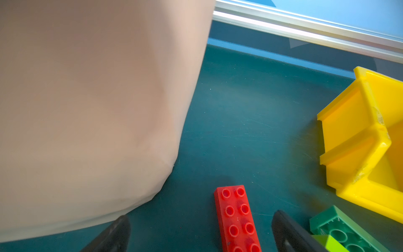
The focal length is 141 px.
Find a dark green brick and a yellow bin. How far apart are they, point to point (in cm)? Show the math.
Dark green brick: pixel (340, 229), depth ≈ 13.7 cm
Yellow bin: pixel (366, 142), depth ≈ 15.1 cm
Gap in the image plane ≈ 8.9 cm
Depth gap = 15.1 − 13.7 = 1.4 cm
Total distance = √(gap in the image plane² + depth gap²) = √(8.9² + 1.4²) = 9.0 cm
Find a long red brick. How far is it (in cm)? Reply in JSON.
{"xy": [236, 218], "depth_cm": 14.0}
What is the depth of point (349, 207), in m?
0.18
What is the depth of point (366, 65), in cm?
31.5
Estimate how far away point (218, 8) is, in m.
0.27
